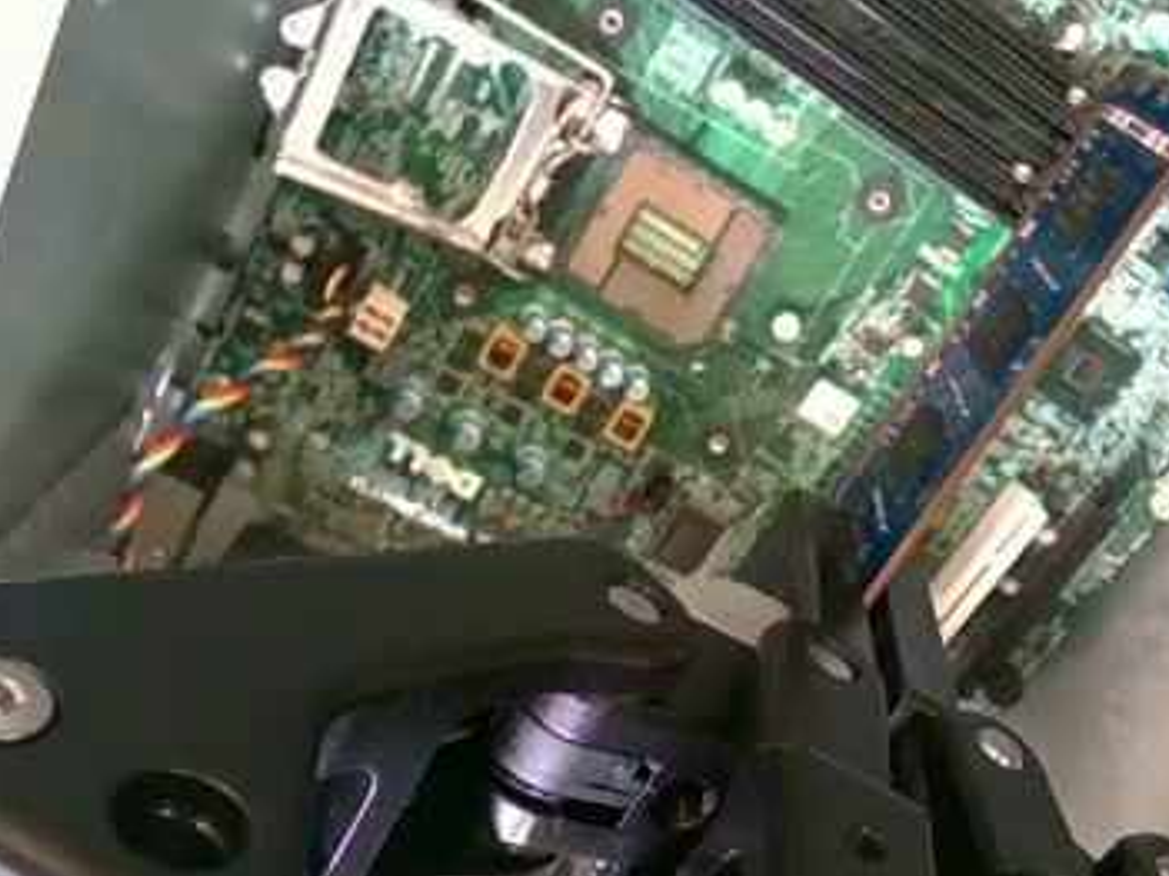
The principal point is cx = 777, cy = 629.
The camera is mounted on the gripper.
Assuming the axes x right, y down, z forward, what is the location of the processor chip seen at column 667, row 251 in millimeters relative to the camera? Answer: (-28, -95, 327)
